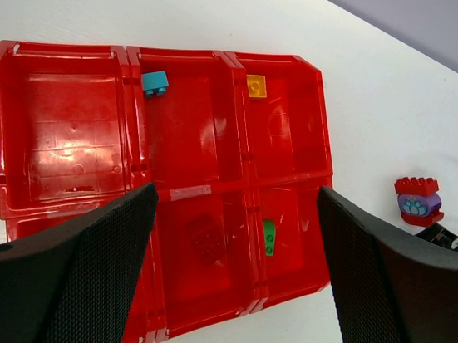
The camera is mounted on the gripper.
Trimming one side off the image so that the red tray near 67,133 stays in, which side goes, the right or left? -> right
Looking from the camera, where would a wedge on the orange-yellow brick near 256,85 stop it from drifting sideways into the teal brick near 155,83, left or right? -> left
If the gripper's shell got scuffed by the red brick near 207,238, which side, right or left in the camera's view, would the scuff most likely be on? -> left
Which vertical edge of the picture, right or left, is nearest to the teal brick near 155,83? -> left
